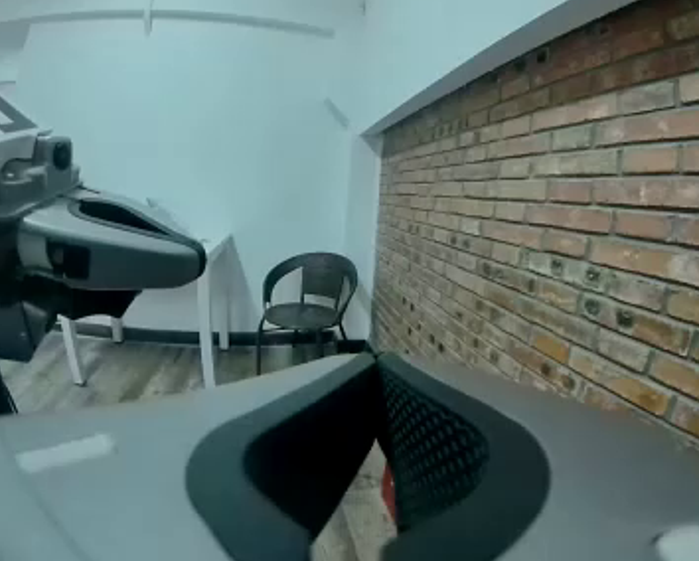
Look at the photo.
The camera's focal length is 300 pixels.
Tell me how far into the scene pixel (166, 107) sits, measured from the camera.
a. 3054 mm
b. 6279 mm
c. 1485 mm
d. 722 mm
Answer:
c
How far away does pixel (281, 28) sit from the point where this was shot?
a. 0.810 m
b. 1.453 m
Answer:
b
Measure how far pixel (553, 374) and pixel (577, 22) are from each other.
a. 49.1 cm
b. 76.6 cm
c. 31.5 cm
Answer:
b
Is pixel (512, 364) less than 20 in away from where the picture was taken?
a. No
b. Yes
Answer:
a
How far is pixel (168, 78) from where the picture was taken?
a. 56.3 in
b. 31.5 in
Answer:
a
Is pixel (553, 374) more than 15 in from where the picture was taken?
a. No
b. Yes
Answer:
b
